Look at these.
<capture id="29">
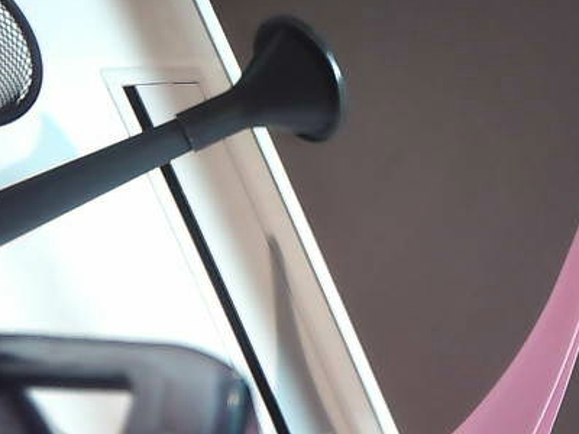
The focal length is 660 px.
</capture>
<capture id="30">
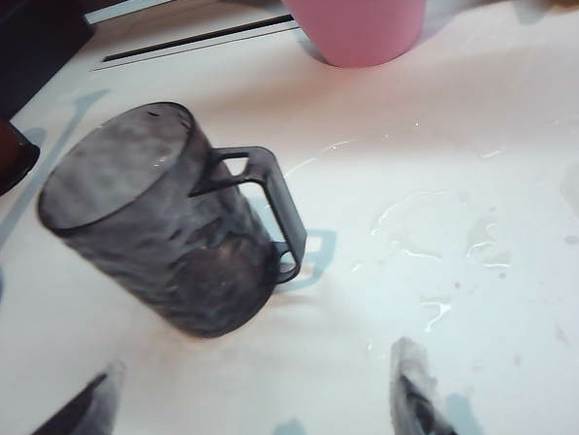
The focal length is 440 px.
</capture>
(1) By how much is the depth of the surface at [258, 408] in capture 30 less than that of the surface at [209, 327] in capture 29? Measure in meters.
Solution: 0.301 meters.
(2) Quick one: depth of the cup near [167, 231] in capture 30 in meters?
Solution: 0.175 meters.
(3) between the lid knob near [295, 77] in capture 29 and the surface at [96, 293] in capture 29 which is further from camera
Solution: The surface at [96, 293] in capture 29.
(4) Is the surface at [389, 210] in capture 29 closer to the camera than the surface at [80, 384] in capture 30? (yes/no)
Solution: No.
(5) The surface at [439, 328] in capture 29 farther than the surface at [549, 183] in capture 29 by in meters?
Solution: 0.083 meters.
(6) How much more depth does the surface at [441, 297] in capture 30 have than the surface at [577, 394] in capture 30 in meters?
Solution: 0.043 meters.
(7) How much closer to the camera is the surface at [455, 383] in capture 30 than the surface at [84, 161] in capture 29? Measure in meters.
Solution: 0.092 meters.
